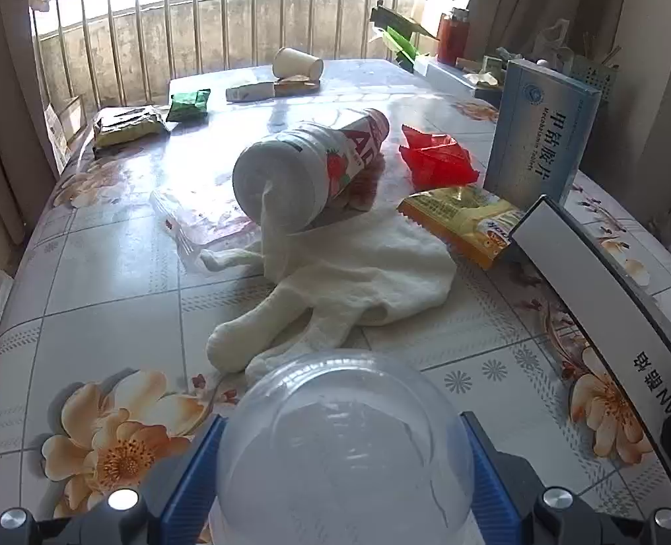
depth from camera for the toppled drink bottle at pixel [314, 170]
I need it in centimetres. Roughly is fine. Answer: Looks like 24 cm.
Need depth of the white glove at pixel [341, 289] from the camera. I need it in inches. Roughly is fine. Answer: The camera is 9 in from the white glove at pixel [341, 289].
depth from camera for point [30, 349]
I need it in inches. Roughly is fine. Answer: Around 8 in.
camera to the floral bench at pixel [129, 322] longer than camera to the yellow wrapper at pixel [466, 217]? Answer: No
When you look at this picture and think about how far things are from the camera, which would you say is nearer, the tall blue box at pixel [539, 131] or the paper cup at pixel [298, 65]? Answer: Going with the tall blue box.
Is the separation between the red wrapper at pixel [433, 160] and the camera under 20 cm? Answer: No
